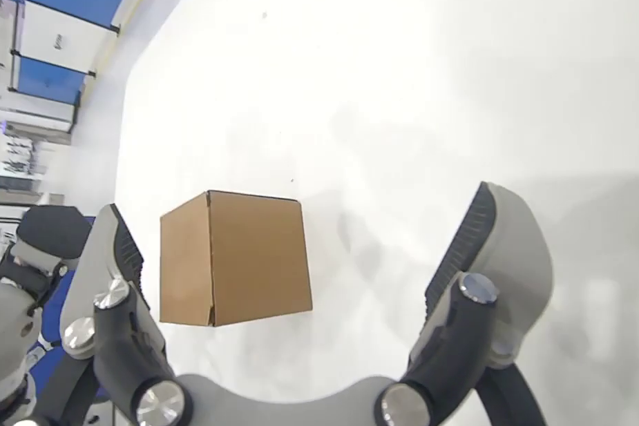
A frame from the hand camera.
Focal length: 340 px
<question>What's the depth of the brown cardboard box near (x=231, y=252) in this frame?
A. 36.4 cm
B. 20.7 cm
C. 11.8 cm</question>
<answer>B</answer>
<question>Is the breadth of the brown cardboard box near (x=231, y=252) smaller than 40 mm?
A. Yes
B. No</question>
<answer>B</answer>
